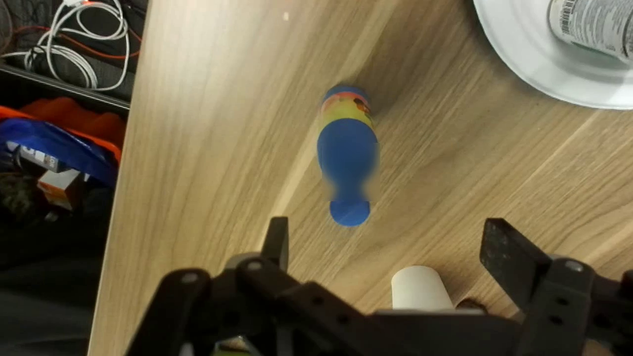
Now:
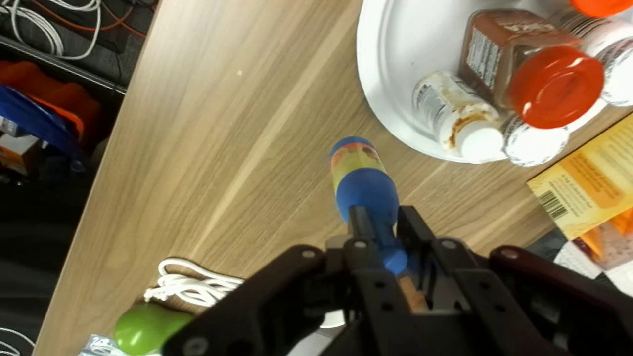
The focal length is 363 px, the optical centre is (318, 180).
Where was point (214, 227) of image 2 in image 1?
hidden
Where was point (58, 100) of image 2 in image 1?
[94, 131]
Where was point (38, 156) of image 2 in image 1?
[81, 190]
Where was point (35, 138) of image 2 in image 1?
[77, 172]
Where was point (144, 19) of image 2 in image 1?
hidden
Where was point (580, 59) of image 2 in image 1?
out of view
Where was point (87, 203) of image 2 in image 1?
[110, 228]
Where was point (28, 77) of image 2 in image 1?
[66, 112]
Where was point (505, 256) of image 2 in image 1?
on the gripper
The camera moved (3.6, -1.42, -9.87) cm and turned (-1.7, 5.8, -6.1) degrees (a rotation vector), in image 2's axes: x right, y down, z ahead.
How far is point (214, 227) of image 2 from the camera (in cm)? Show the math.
In image 1: hidden, so can't triangulate
Depth ~ 41.6 cm
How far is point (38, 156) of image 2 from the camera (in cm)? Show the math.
In image 1: (81, 190)
Lens distortion: small
Without the rotation = (81, 190) rotated by (1.7, -5.8, 6.1) degrees = (25, 150)
Shift in x = 25 - 38 = -13 px
Pixels from centre = 25 - 318 = -293 px
Depth = (focal length * move right - pixels from centre * move ahead) / shift = (363 * 3.6 - (-293) * (-9.87)) / (-13) = (1306.8 - 2891.91) / (-13) = -1585.11 / (-13) = 121.9 cm
